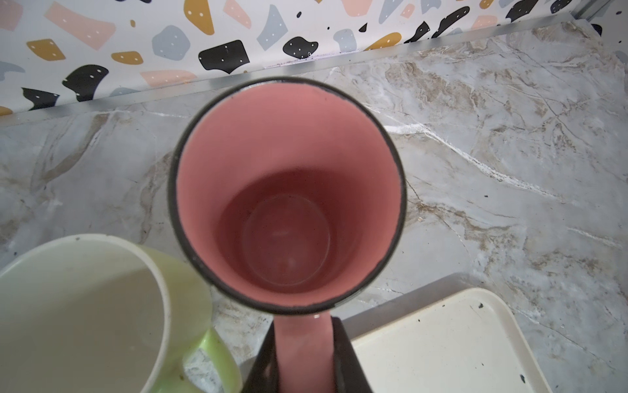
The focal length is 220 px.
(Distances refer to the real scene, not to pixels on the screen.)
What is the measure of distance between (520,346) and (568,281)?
0.102m

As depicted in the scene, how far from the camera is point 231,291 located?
68mm

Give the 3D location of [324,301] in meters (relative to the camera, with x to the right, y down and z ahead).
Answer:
(0.005, 0.029, 0.071)

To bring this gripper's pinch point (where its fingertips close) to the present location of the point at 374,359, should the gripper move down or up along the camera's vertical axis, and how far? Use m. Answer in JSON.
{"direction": "down", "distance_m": 0.073}

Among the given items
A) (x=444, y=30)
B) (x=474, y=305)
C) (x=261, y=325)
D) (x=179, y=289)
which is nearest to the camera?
(x=179, y=289)

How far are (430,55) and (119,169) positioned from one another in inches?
16.36

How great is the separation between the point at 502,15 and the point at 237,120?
52.6 centimetres

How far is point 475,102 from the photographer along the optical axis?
0.303 m

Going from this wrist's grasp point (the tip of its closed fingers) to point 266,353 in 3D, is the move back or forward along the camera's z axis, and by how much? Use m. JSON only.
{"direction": "back", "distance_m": 0.028}

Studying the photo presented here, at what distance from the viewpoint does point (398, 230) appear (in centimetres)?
8.0

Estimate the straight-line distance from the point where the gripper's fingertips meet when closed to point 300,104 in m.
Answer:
0.094

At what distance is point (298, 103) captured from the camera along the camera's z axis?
9.8 cm

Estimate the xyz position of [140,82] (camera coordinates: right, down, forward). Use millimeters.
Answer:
(-203, -138, 263)

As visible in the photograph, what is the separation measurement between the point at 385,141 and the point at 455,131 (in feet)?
0.846

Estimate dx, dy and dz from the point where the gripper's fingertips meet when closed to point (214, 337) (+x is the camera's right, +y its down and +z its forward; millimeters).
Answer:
(-70, 40, 70)

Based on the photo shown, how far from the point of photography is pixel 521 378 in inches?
7.95

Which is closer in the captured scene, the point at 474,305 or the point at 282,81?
the point at 282,81

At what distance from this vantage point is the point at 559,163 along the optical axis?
0.287 metres

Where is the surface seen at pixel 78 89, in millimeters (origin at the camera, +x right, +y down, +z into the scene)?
(-259, -123, 247)

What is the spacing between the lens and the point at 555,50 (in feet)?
1.167

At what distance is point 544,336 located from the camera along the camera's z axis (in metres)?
0.219

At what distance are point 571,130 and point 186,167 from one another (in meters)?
0.475

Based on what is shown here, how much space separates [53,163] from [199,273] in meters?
0.269

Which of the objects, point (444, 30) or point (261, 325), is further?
point (444, 30)

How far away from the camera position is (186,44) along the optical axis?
0.248m

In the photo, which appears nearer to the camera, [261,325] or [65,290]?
[65,290]

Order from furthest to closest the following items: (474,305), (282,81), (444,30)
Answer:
1. (444,30)
2. (474,305)
3. (282,81)
